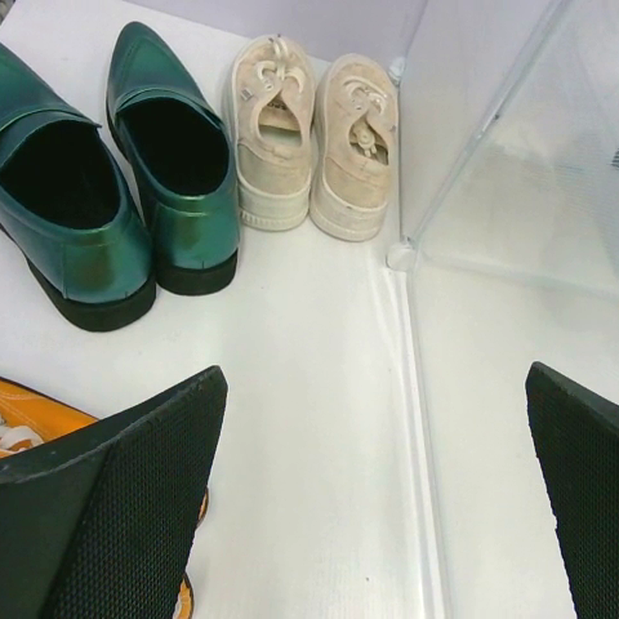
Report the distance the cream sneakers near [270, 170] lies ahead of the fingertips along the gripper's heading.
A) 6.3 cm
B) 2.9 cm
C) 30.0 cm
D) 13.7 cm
C)
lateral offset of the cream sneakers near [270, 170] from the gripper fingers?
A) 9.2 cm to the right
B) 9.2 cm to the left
B)
